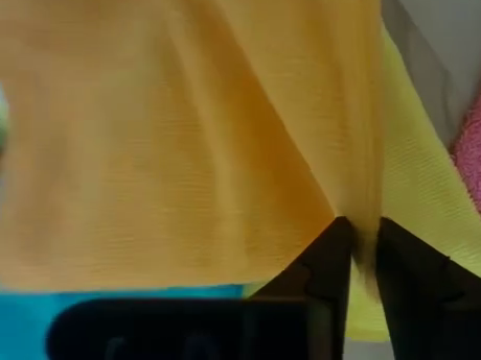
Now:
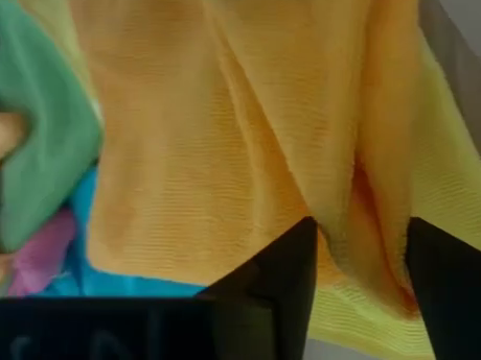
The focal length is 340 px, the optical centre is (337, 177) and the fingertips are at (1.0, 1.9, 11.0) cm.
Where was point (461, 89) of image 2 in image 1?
[414, 71]
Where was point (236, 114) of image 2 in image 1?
[193, 93]
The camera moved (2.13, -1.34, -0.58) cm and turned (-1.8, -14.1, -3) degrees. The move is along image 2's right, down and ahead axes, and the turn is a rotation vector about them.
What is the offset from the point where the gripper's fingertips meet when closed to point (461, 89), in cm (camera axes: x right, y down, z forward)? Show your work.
Same point in image 1: (414, 71)
Lens distortion: small
Without the rotation = (414, 71) rotated by (1.8, 14.1, 3) degrees = (517, 55)
Parallax in x = 517 - 461 = 56 px
Pixels from centre = 517 - 337 = 180 px
Depth = (focal length × move right - pixels from centre × move ahead) / parallax = (340 × 2.13 - 180 × (-0.58)) / 56 = (724.2 - (-104.4)) / 56 = 828.6 / 56 = 14.8 cm
Right of the camera = (x - centre x) × depth / focal length = (461 - 337) × 14.8 / 340 = 5.4 cm
Down from the camera = (y - centre y) × depth / focal length = (89 - 177) × 14.8 / 340 = -3.8 cm
Offset = (right, down, depth) - fingertips = (5.4, -3.8, 14.8) - (1.0, 1.9, 11.0) = (4.4, -5.7, 3.8) cm
Between the fingers? no
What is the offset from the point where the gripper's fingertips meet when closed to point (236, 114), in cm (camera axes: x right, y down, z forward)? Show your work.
Same point in image 1: (193, 93)
Lens distortion: small
Without the rotation = (193, 93) rotated by (1.8, 14.1, 3) degrees = (288, 83)
Parallax in x = 288 - 236 = 52 px
Pixels from centre = 288 - 337 = -49 px
Depth = (focal length × move right - pixels from centre × move ahead) / parallax = (340 × 2.13 - (-49) × (-0.58)) / 52 = (724.2 - 28.42) / 52 = 695.78 / 52 = 13.4 cm
Right of the camera = (x - centre x) × depth / focal length = (236 - 337) × 13.4 / 340 = -4.0 cm
Down from the camera = (y - centre y) × depth / focal length = (114 - 177) × 13.4 / 340 = -2.5 cm
Offset = (right, down, depth) - fingertips = (-4.0, -2.5, 13.4) - (1.0, 1.9, 11.0) = (-5.0, -4.4, 2.4) cm
Between the fingers? no
